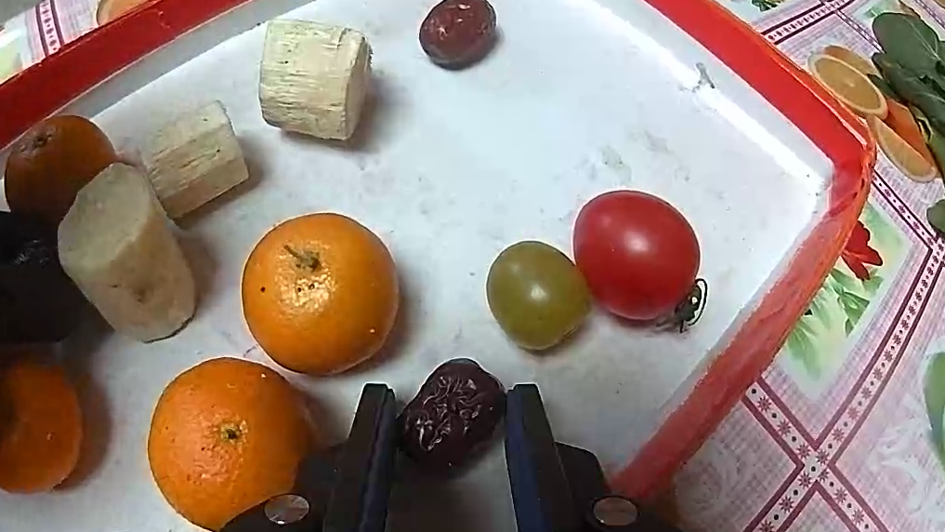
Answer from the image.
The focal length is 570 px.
Input: What does one of the oranges measure across?
Output: I'd say 0.034 m.
Input: depth of the oranges
Output: Its depth is about 0.112 m.
Input: For this image, determine the depth of the red tomato.
Output: Roughly 0.125 m from the viewpoint.
